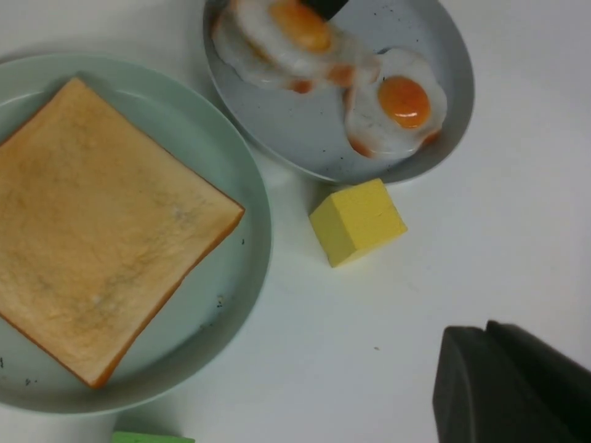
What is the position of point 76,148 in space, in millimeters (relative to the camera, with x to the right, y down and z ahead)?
(-113, -38, 283)

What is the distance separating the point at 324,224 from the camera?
1.043 ft

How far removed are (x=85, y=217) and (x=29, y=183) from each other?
3.1 centimetres

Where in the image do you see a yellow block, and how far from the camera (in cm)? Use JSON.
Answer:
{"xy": [356, 220], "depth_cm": 30.3}

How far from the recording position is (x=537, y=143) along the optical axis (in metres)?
0.415

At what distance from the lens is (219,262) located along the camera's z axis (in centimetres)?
30.4

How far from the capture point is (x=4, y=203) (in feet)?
0.860

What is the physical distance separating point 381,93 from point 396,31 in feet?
0.200

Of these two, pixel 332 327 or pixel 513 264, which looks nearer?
pixel 332 327

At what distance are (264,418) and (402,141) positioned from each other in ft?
0.637

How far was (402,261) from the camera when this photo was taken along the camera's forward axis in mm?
345

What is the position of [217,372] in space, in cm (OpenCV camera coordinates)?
(-4.1, 7.9, 28.7)

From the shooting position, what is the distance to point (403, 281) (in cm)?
34.1

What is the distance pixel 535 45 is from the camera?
1.474 feet

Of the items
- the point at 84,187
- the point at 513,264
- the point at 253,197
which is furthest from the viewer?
the point at 513,264

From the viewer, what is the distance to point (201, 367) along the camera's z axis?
262 millimetres

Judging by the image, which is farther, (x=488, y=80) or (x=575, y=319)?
(x=488, y=80)

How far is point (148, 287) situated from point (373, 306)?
0.133 m
